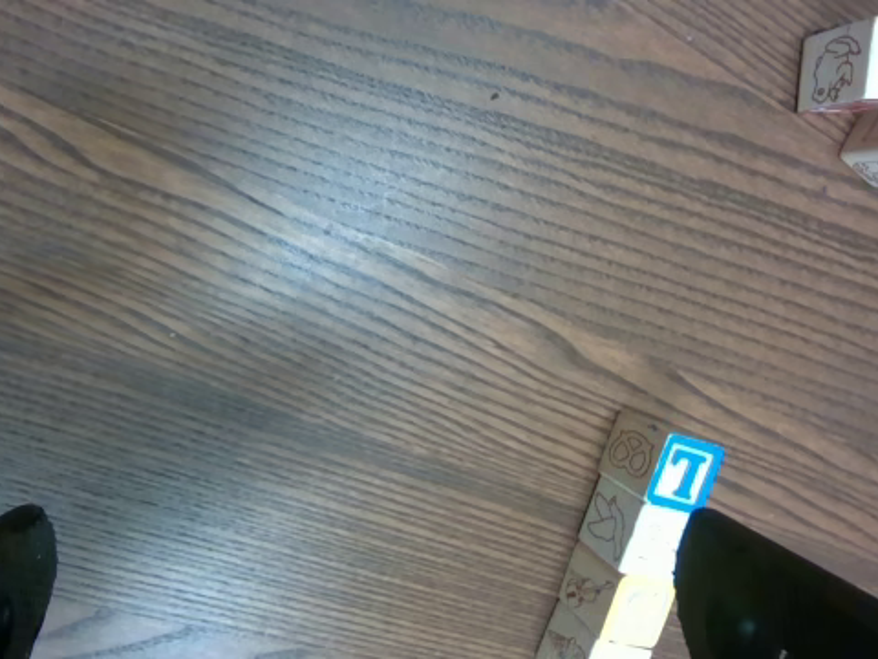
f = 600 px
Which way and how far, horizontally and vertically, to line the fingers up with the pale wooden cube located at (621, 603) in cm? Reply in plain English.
Needs 10.8 centimeters right and 13.2 centimeters down to point at the pale wooden cube located at (621, 603).

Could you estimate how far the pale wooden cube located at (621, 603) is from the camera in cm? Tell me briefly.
Close to 24.0 centimeters.

